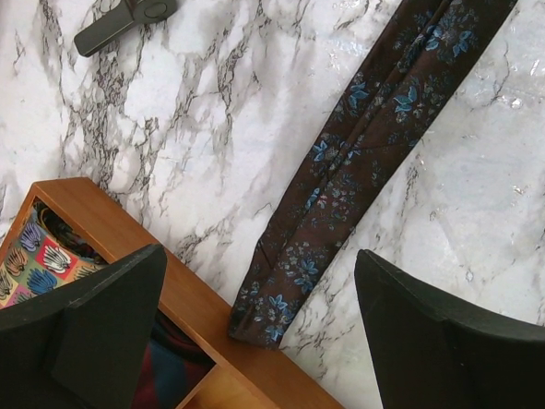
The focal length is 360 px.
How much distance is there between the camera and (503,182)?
0.21m

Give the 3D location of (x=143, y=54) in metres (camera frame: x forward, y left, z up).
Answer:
(0.258, 0.092, 0.107)

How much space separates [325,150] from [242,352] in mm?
143

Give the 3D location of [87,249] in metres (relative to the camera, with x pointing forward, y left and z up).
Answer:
(0.235, 0.122, -0.030)

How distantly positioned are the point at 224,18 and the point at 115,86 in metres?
0.10

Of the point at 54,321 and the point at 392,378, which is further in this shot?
the point at 392,378

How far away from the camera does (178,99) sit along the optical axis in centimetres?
25.6

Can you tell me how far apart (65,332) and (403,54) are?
0.672ft

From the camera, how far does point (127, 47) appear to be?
261 mm

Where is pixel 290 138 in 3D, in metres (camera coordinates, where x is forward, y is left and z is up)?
(0.240, -0.012, 0.044)

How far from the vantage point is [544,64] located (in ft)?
0.64

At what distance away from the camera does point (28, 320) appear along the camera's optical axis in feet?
0.24

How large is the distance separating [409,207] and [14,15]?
328mm

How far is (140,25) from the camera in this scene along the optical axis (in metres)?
0.26

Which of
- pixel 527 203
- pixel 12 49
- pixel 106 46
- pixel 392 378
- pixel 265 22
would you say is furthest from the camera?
pixel 12 49

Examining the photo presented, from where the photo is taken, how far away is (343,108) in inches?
8.57

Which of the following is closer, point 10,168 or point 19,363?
point 19,363

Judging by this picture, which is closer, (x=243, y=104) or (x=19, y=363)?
(x=19, y=363)

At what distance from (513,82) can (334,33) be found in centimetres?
10.5

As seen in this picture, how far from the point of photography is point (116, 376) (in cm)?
10.5

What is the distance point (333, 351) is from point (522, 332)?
8.08 inches

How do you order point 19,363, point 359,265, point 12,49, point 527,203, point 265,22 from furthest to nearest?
point 12,49, point 265,22, point 527,203, point 359,265, point 19,363

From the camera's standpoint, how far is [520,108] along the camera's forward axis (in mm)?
202
